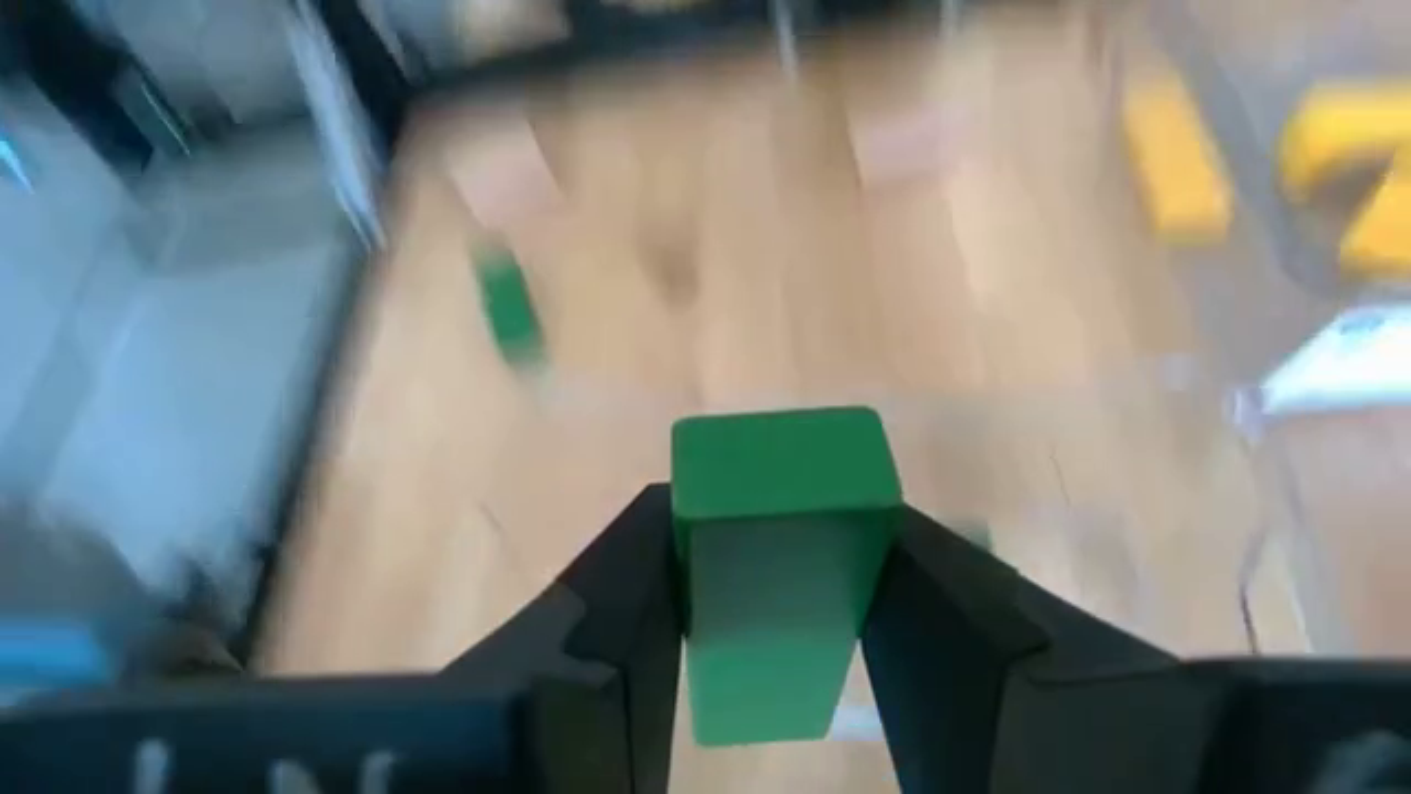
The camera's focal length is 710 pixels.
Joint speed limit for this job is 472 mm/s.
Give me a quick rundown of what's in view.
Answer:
A dark two-fingered gripper is in the foreground over a light wood-toned surface, with a green block between its fingers. Another green object lies farther back, with yellow objects and a bright white item to the right. The background is blurry, with a grey area on the left.
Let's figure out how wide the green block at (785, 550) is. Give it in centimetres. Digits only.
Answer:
2.3
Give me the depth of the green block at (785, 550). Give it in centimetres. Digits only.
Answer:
8.1
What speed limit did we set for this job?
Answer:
472 mm/s
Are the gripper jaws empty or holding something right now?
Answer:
They're holding a green block.
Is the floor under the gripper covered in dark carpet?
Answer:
No, the surface below the gripper is a light wood-toned one.
